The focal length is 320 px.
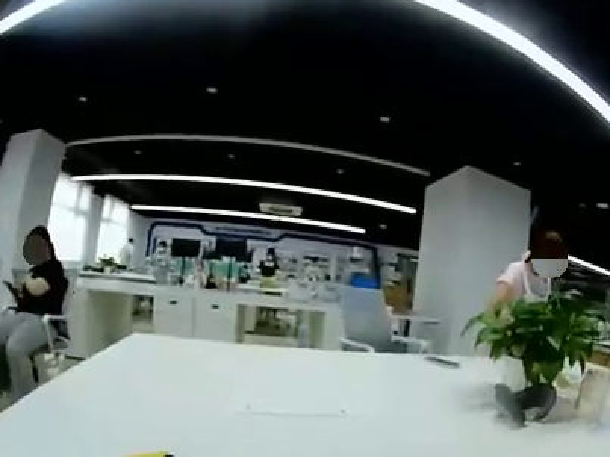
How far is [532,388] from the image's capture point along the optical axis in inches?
21.84

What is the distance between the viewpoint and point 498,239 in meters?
2.82

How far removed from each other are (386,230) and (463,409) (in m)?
4.54

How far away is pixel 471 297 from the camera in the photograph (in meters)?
2.68

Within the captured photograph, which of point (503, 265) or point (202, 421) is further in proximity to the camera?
point (503, 265)

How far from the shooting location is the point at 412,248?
16.093ft

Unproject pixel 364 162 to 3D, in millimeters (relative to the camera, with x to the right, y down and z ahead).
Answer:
(670, -793, 3700)

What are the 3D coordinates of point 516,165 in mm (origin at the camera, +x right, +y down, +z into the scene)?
(2055, -749, 2672)

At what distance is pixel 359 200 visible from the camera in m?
4.70

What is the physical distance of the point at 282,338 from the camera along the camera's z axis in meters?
4.32

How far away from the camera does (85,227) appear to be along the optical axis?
4230 millimetres

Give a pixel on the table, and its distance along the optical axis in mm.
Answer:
[233,412], 526 mm

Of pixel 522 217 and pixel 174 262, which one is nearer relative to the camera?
pixel 522 217

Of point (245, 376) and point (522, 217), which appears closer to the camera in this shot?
point (245, 376)

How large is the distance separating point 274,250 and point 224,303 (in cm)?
242.9

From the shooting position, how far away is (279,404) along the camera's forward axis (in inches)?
22.99

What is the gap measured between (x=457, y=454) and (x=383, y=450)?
0.13 metres

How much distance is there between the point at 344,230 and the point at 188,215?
8.543 ft
